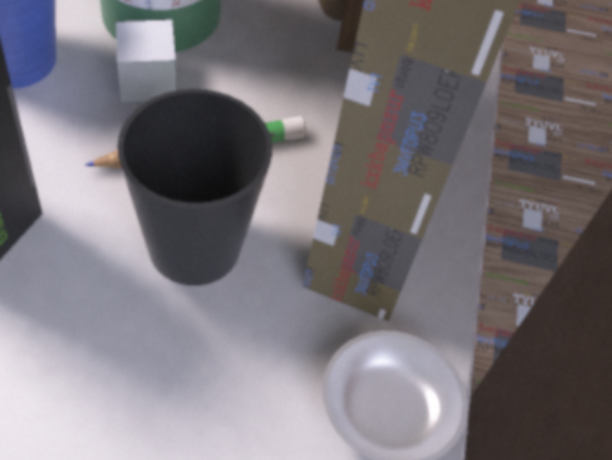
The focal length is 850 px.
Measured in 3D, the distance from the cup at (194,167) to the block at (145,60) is 9.5 cm.
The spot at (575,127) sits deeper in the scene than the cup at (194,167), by 132.5 cm.
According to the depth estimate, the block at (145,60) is 53.9 cm from the camera.
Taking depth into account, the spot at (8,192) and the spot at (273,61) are 22.5 cm apart.
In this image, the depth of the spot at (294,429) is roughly 44.9 cm.
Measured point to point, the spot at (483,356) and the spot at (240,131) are 111.0 cm apart.
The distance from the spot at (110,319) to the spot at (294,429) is 12.0 cm.
